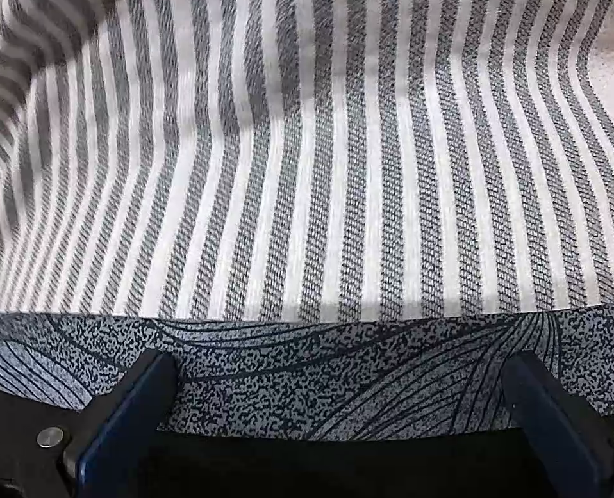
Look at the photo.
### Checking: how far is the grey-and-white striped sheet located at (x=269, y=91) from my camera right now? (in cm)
15.1 cm

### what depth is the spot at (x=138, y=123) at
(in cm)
16.6 cm

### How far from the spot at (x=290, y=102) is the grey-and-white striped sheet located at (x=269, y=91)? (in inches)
0.4 in

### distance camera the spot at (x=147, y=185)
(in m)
0.170 m

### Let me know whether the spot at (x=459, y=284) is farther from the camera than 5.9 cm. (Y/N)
Y

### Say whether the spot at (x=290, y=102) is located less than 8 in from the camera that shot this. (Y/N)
Y

